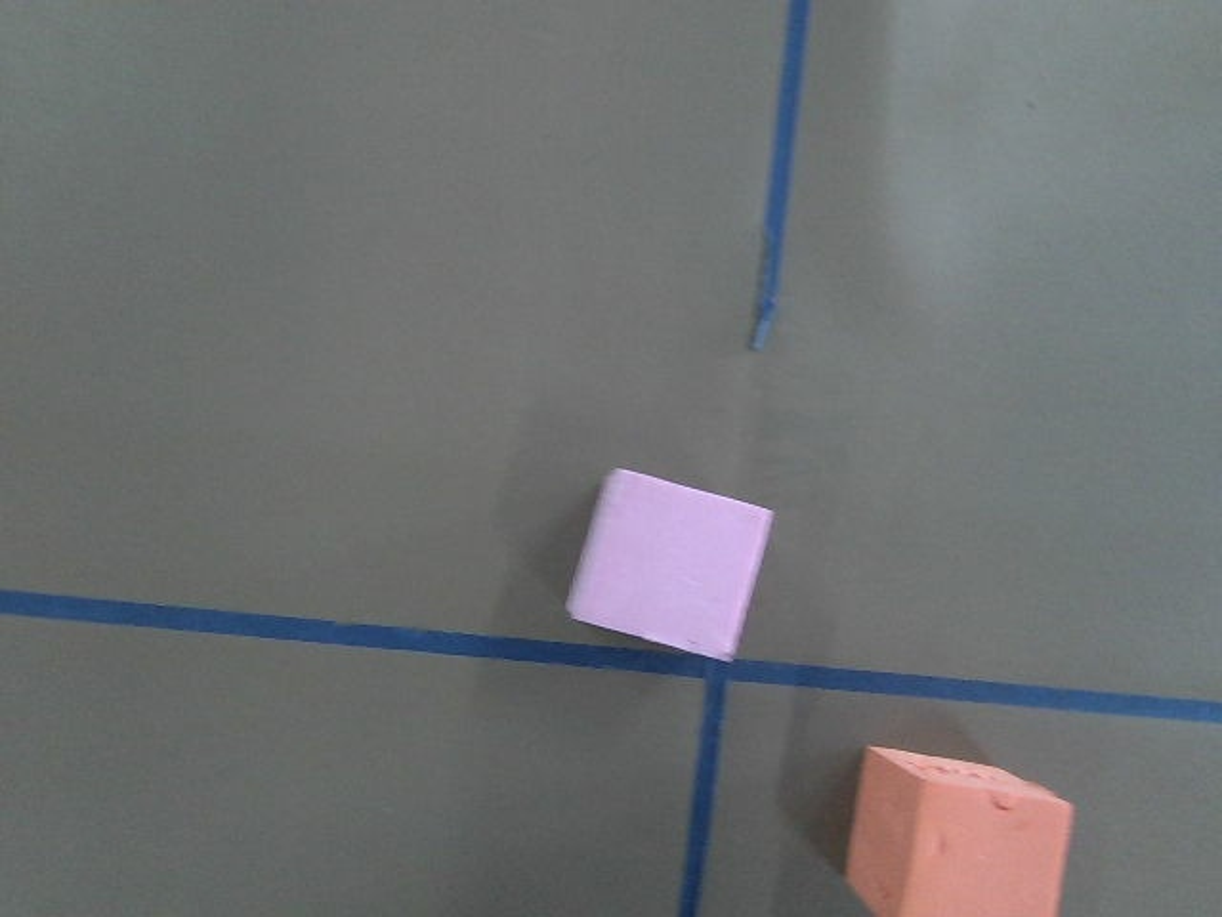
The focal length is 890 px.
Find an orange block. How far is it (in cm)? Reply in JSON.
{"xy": [957, 839], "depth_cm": 33.6}
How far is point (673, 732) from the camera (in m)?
0.39
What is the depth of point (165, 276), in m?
0.38
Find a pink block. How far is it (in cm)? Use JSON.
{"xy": [669, 568], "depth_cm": 33.4}
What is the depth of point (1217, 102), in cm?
43.1
